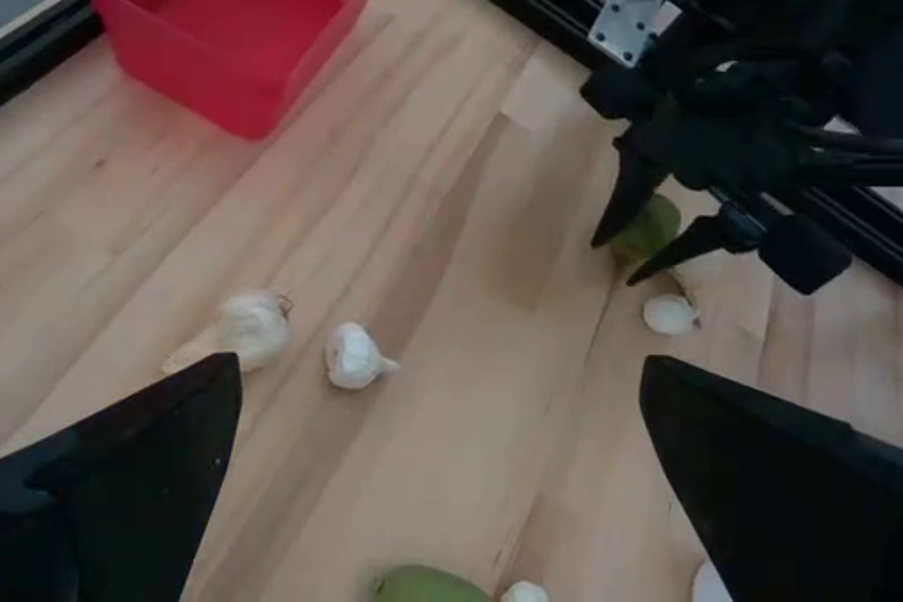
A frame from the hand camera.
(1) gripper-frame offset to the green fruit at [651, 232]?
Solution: right 6.7 inches, down 2.0 inches and forward 12.2 inches
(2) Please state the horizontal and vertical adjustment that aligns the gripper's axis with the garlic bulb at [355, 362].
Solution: left 1.3 inches and down 3.5 inches
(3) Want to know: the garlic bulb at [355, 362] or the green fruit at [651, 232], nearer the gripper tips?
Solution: garlic bulb
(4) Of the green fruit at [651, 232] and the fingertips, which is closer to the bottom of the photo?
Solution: the fingertips
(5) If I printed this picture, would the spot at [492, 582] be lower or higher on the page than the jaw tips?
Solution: lower
